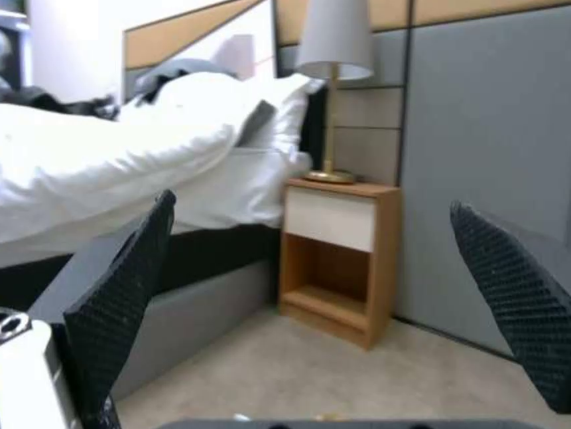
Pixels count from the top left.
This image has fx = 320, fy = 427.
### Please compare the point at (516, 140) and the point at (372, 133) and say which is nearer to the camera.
point at (516, 140)

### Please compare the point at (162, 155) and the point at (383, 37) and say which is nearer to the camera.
point at (162, 155)

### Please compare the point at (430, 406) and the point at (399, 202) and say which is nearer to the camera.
point at (430, 406)

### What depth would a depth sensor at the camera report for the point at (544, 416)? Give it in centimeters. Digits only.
87.4

